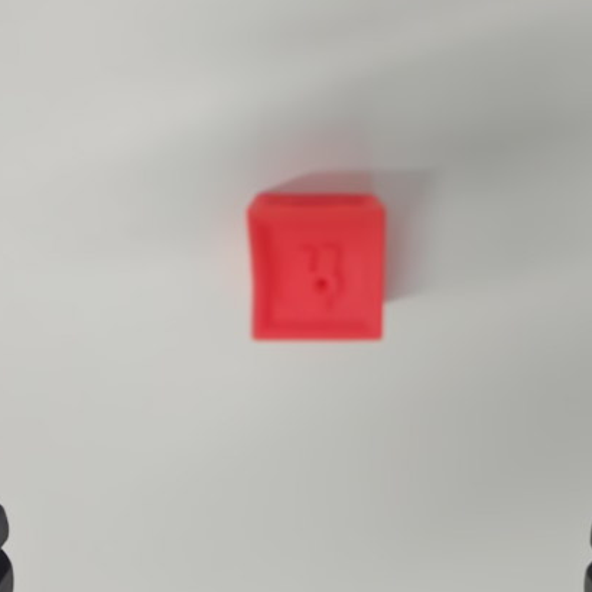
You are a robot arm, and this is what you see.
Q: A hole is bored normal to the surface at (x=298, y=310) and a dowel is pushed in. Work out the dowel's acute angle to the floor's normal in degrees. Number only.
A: 5
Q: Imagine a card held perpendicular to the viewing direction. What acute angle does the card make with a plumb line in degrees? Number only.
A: 76
